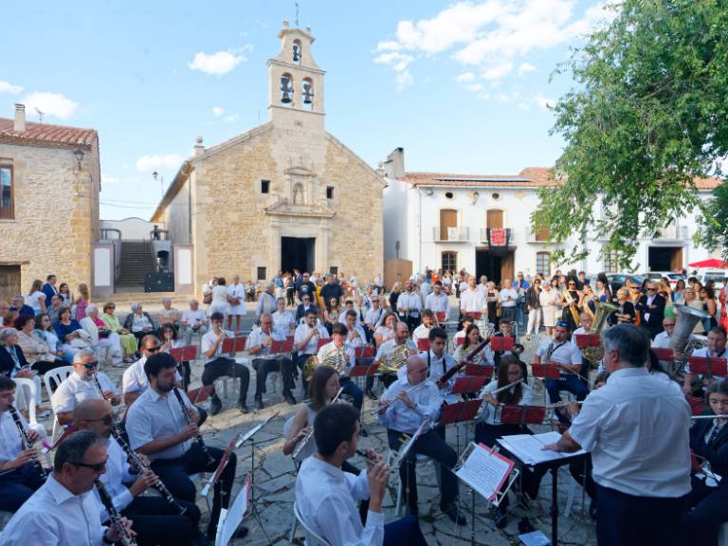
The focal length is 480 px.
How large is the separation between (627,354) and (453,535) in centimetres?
222

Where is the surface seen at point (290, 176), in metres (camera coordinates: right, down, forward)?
(-3.50, -4.59, 22.81)

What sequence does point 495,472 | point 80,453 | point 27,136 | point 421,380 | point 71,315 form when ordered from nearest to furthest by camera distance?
point 80,453, point 495,472, point 421,380, point 71,315, point 27,136

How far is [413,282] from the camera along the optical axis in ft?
40.9

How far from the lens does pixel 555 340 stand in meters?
6.75

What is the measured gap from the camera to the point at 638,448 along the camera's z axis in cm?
256

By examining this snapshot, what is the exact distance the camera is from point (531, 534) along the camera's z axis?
3.79 meters

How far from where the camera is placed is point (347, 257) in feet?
79.3

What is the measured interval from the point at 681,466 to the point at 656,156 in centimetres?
720

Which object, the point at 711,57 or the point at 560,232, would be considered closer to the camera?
the point at 711,57

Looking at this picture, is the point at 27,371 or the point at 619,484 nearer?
the point at 619,484

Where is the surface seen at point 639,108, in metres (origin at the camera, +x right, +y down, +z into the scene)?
(4.75, -2.84, 8.25)

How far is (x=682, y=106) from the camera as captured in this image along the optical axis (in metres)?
7.76

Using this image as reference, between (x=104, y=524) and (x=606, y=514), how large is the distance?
2.97 m

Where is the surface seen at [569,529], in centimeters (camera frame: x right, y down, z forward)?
(172, 215, 400)

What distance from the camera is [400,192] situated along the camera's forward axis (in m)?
28.8

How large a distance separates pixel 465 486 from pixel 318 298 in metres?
11.0

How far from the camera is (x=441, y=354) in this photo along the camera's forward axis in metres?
5.82

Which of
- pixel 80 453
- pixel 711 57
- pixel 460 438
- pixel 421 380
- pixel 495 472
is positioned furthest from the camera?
pixel 711 57

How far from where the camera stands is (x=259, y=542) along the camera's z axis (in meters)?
3.82

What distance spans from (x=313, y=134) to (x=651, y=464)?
22.4 m

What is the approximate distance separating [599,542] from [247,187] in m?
20.9

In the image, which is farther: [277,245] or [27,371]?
[277,245]
